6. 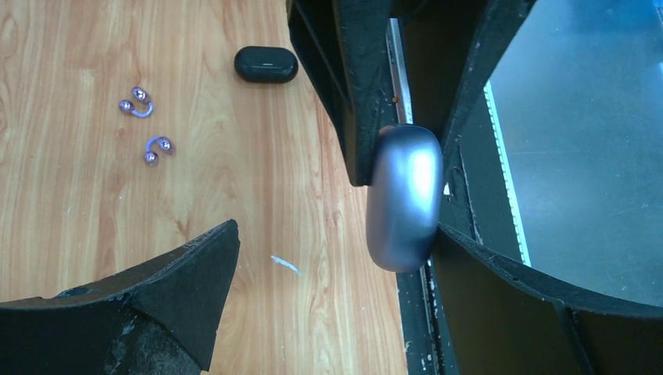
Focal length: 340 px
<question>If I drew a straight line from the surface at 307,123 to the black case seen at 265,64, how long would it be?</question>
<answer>73 mm</answer>
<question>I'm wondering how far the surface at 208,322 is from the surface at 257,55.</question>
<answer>301 mm</answer>
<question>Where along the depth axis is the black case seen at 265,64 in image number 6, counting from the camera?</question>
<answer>347 mm</answer>
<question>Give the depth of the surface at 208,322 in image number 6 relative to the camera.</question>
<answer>115 mm</answer>
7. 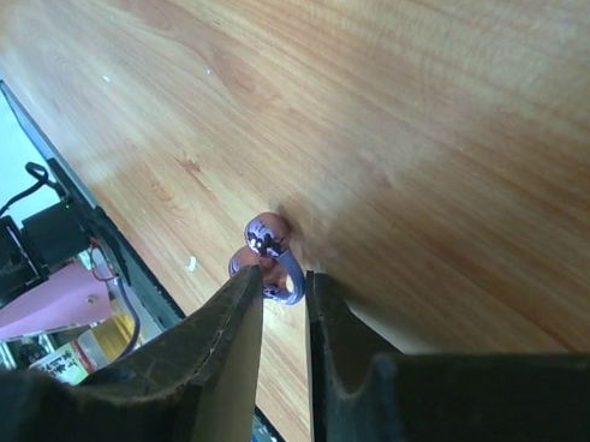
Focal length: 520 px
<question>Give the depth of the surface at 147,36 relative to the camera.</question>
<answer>166 mm</answer>
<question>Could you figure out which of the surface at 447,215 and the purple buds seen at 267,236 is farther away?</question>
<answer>The purple buds seen at 267,236</answer>
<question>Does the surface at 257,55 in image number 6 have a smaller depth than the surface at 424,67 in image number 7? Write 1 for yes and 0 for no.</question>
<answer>0</answer>
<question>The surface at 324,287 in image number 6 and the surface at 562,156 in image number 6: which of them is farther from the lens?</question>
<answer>The surface at 562,156 in image number 6</answer>
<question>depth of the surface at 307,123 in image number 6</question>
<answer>367 mm</answer>
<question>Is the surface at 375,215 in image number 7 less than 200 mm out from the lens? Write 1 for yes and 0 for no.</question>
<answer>1</answer>
